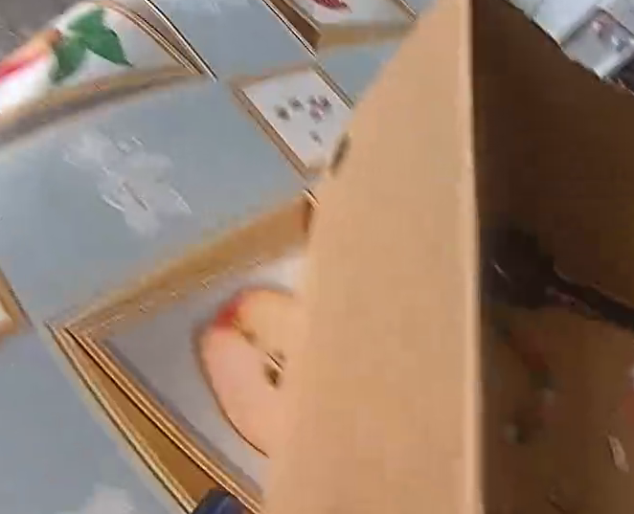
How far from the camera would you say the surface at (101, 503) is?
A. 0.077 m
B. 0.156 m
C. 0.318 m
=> B
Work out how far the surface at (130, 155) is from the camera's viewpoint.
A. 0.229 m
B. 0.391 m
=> A
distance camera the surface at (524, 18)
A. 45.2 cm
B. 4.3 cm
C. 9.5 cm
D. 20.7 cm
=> D
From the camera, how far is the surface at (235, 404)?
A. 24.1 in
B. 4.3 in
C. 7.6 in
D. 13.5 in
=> C
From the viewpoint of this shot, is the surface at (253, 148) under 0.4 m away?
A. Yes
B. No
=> A
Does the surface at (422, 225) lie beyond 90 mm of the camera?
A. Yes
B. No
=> A
